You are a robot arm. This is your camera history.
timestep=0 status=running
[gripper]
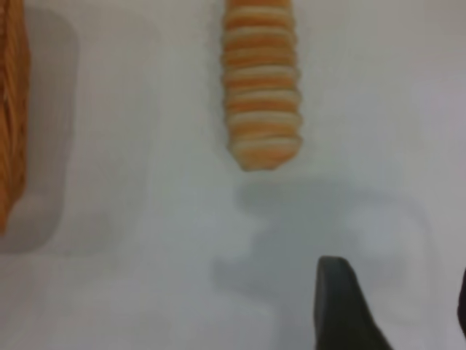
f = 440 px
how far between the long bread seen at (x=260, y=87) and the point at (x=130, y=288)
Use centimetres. Approx. 19.3 centimeters
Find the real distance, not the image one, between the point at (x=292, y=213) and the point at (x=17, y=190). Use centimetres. Approx. 21.4 centimeters
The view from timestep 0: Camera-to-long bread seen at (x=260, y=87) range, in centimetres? Approx. 34.1 centimeters
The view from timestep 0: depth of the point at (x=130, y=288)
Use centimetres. Approx. 36.7 centimeters
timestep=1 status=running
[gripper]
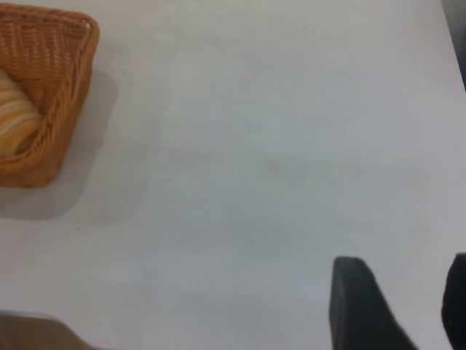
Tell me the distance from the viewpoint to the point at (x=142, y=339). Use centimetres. Approx. 39.8 centimeters
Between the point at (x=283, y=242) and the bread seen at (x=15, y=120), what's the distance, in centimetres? Approx. 29.2 centimeters
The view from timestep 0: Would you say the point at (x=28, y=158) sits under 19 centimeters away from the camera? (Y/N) N
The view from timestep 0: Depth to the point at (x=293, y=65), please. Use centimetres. Approx. 35.1 centimeters
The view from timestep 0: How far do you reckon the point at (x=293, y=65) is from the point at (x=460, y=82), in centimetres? Approx. 15.6 centimeters
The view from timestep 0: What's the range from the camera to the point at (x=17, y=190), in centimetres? Approx. 32.3 centimeters
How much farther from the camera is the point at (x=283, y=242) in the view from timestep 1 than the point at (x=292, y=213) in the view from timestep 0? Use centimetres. 7.6 centimeters
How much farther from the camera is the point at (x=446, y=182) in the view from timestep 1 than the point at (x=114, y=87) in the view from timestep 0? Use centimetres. 12.3 centimeters
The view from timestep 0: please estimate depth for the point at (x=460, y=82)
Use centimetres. Approx. 39.0 centimeters
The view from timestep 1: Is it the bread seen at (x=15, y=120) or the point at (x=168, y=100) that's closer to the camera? The bread seen at (x=15, y=120)
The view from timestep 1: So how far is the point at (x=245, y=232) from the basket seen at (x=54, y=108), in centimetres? Approx. 21.7 centimeters
